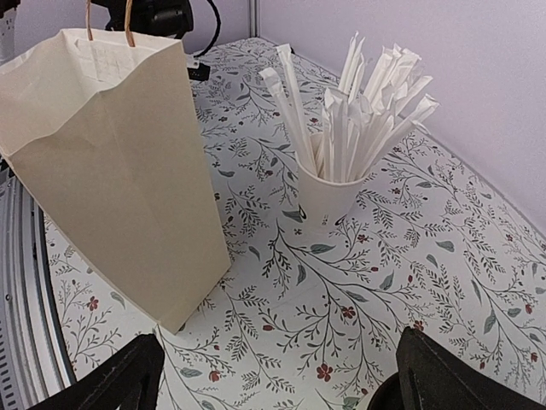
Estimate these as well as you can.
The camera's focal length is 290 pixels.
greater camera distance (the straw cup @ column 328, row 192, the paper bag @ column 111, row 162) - The straw cup.
